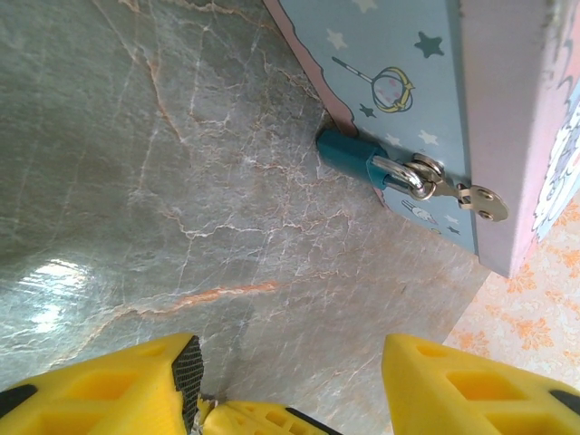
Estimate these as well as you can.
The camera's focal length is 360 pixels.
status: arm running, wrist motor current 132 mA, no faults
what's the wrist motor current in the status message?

the wrist motor current is 132 mA.

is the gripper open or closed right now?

it's open

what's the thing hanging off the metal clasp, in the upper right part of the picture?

a teal padlock

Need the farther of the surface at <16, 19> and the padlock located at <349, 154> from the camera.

The more distant is the padlock located at <349, 154>.

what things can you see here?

a box with a cartoon print, a teal padlock on a metal clasp, a grey marbled surface, some orange and white floral patterned material and the yellow gripper fingers.

